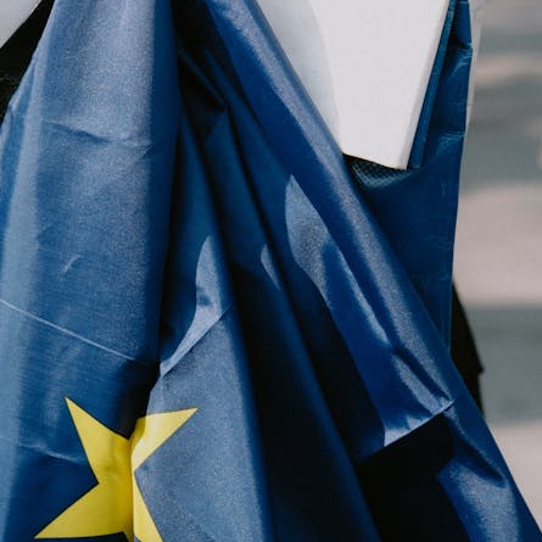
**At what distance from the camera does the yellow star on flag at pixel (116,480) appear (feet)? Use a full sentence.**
The camera is separated from the yellow star on flag at pixel (116,480) by 4.1 feet.

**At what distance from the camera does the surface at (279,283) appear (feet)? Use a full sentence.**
The camera is separated from the surface at (279,283) by 4.1 feet.

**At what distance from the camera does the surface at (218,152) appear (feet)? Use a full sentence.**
The camera is separated from the surface at (218,152) by 4.1 feet.

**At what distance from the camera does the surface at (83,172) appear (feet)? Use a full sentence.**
The camera is separated from the surface at (83,172) by 4.0 feet.

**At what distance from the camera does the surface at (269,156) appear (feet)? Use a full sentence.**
The camera is separated from the surface at (269,156) by 4.1 feet.

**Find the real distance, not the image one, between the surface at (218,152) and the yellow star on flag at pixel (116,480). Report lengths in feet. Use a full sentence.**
The surface at (218,152) and the yellow star on flag at pixel (116,480) are 0.6 feet apart.

